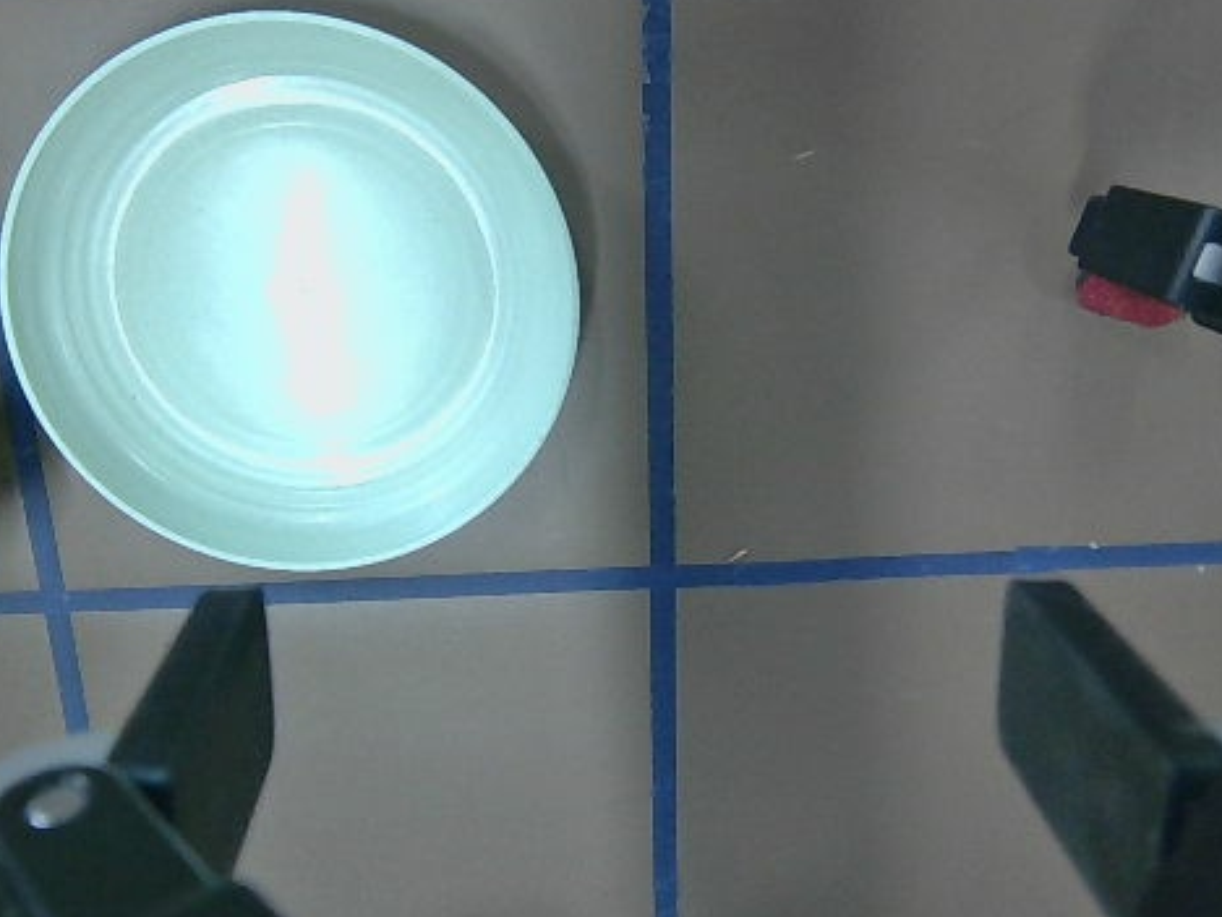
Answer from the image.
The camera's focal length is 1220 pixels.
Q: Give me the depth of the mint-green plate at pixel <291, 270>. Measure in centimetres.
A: 43 centimetres
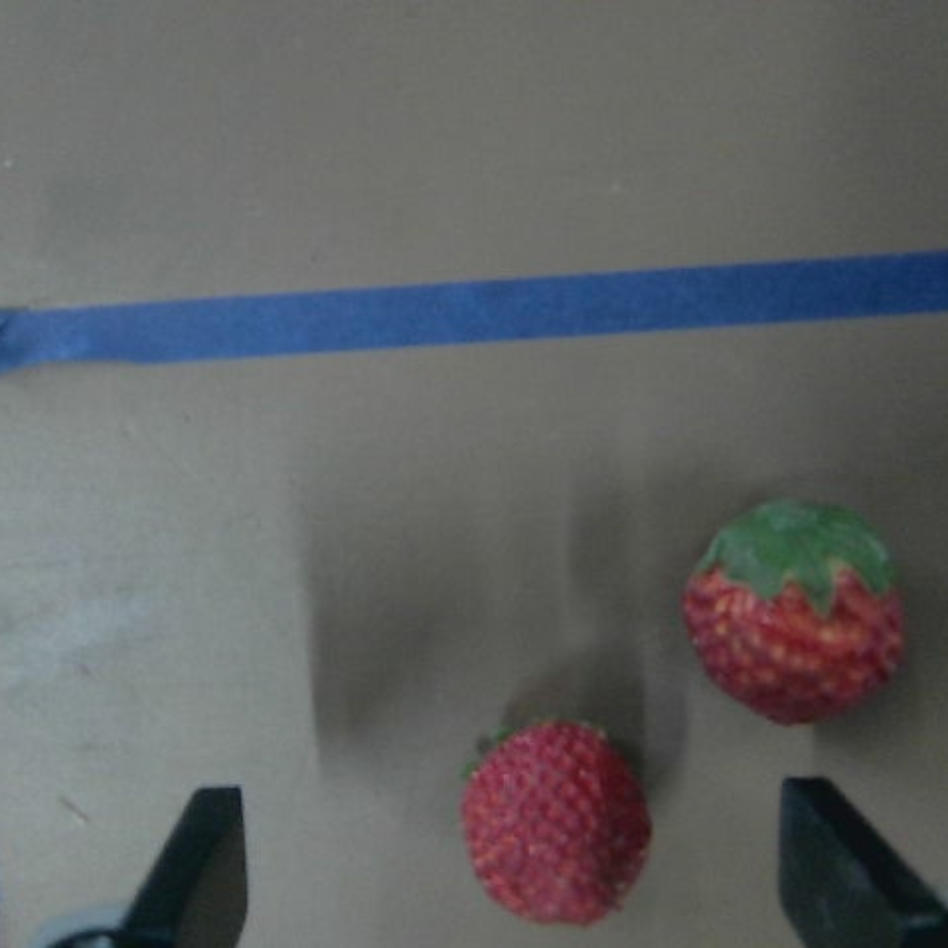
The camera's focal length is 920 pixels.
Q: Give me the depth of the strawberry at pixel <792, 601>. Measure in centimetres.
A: 13 centimetres
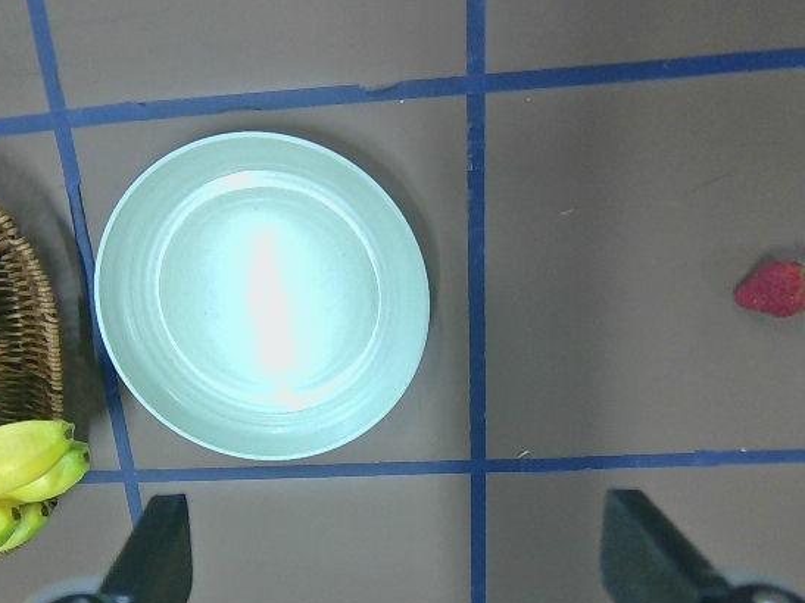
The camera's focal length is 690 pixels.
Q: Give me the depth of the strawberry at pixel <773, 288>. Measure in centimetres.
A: 38 centimetres
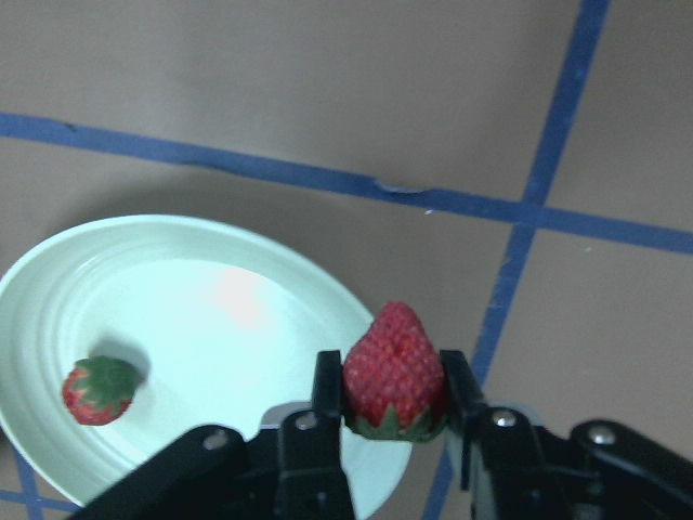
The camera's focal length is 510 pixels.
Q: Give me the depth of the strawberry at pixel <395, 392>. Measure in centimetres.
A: 13 centimetres
